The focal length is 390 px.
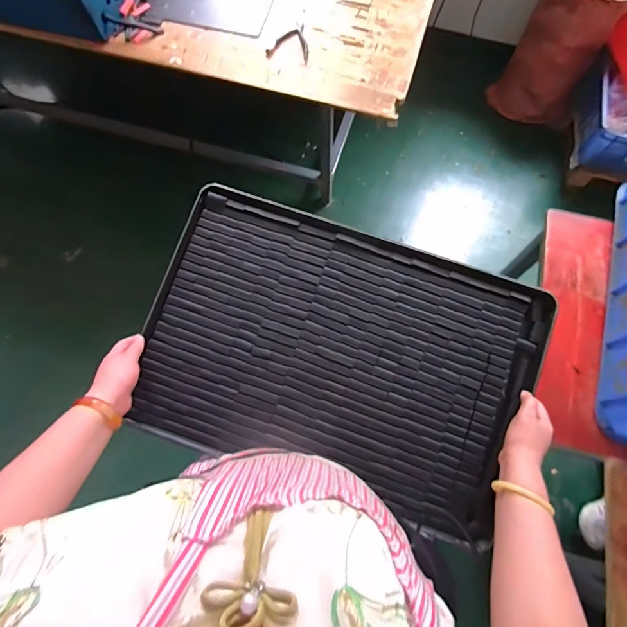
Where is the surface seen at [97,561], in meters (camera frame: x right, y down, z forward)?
(-0.124, 0.143, 0.249)

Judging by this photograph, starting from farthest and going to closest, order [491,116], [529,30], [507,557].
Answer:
1. [491,116]
2. [529,30]
3. [507,557]

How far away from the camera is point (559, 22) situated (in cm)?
138.0

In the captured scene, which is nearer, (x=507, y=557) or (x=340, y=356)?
(x=507, y=557)

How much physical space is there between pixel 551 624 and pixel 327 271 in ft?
1.568

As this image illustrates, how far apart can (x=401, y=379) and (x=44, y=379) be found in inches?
63.86

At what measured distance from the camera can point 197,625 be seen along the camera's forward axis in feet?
0.746

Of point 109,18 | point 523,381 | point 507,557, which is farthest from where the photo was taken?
point 109,18

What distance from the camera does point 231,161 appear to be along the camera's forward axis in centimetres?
157.0

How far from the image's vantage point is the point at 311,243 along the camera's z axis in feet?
2.061

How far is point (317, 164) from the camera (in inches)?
61.59

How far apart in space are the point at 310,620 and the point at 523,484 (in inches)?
13.98

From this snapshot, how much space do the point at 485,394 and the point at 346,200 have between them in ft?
4.229

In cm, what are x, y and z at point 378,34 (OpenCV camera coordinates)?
(17.9, -76.7, 102.1)

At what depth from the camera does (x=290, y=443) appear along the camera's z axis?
60.7 cm

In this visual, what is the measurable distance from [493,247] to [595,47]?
865mm

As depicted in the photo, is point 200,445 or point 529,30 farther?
point 529,30

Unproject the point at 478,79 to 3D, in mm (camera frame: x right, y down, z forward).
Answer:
(756, -1075, 1685)

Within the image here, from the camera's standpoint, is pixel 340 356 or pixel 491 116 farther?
pixel 491 116

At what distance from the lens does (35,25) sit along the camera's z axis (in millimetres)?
1039

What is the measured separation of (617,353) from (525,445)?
15.36 inches

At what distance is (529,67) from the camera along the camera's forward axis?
5.041ft

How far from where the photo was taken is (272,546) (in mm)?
279
